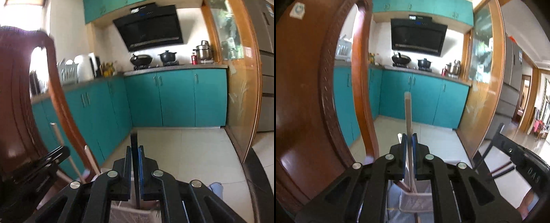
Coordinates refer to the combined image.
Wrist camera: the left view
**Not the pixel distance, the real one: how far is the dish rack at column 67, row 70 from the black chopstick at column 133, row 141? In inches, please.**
36.6 inches

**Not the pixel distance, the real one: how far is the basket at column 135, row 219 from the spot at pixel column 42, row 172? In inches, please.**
7.7 inches

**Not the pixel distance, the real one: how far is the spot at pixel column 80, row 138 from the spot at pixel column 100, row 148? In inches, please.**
30.1 inches

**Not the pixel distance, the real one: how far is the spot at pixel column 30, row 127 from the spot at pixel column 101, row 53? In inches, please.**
78.1 inches

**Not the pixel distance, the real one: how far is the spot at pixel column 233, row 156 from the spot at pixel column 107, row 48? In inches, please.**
93.9 inches

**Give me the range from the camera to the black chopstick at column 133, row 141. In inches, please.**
4.6 inches

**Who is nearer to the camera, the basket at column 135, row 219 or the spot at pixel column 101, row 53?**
the basket at column 135, row 219

